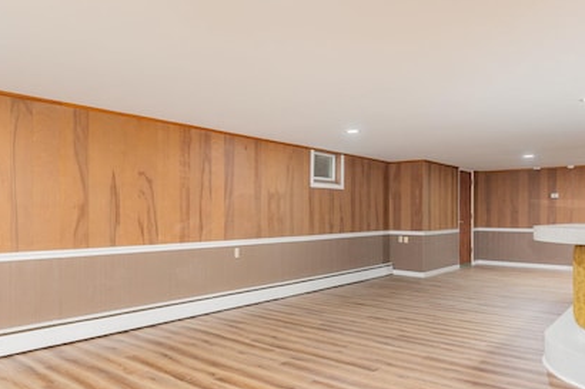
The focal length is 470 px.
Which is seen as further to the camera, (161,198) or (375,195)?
(375,195)

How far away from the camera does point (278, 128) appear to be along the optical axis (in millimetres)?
6002

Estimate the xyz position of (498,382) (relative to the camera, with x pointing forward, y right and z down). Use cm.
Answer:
(361, 152, 142)

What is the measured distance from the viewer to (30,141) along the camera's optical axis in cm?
410

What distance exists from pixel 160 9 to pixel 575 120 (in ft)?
16.9

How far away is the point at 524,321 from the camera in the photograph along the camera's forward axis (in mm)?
5706

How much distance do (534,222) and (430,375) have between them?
894 centimetres

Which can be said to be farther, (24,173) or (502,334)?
(502,334)

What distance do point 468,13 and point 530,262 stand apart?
10.1 m

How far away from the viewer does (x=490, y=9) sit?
2.70 meters

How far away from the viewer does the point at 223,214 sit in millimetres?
6075

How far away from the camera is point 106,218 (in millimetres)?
4672

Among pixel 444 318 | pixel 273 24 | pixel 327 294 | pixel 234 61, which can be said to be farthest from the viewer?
pixel 327 294

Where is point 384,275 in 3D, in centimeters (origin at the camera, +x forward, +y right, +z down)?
(945, 178, 163)

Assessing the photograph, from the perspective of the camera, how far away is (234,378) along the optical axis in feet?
11.4

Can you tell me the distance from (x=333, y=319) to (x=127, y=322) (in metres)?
2.38

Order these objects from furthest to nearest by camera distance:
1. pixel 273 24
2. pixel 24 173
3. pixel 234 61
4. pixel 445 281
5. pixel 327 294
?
pixel 445 281, pixel 327 294, pixel 24 173, pixel 234 61, pixel 273 24

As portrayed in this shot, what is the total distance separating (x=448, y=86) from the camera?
13.8 ft

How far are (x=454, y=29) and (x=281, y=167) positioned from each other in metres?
4.33

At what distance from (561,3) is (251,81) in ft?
6.90

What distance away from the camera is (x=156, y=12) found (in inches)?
99.8

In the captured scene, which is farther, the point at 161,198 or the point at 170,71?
the point at 161,198

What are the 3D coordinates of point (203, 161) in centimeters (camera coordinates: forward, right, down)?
(583, -113, -41)
